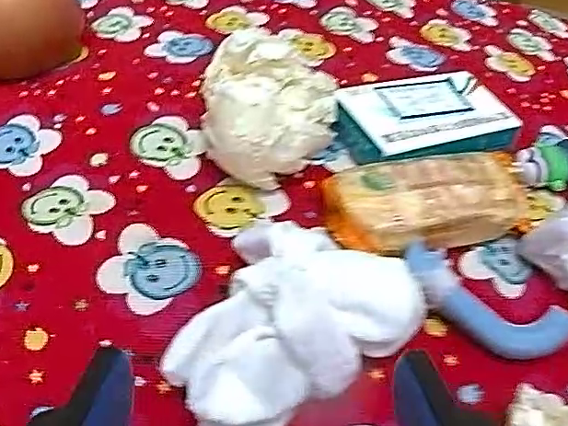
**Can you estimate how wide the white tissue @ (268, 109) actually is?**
about 6.0 cm

